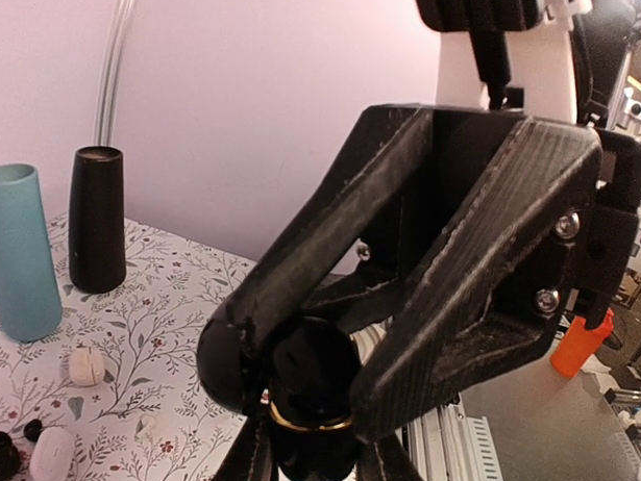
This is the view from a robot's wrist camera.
farther from lens, the surface at (550,97) or the surface at (181,406) ... The surface at (181,406).
the surface at (275,126) z-depth ... 653 millimeters.
farther of the surface at (581,368) and the surface at (15,135) ... The surface at (581,368).
